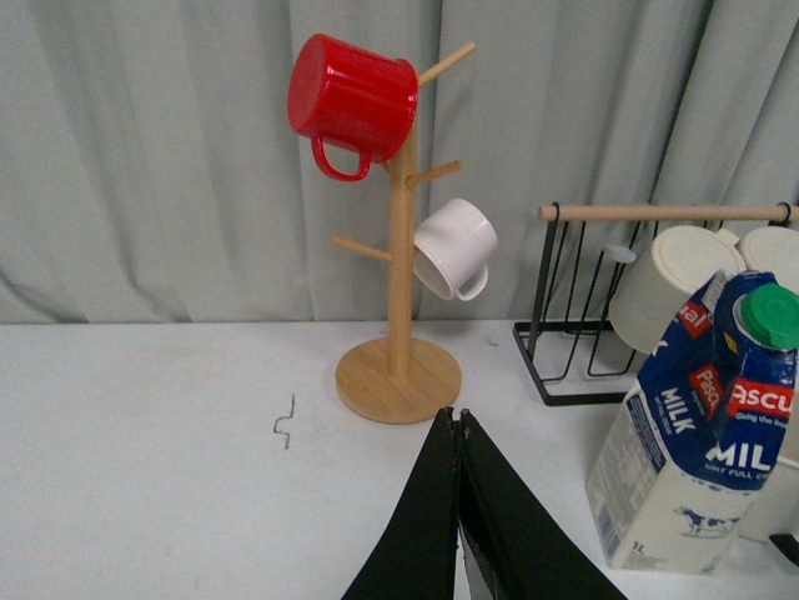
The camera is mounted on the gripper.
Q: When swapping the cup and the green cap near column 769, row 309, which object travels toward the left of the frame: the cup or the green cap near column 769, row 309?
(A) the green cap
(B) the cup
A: A
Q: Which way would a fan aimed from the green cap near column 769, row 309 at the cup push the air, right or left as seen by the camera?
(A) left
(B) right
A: A
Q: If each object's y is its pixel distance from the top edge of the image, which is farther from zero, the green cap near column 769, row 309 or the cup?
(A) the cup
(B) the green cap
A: B
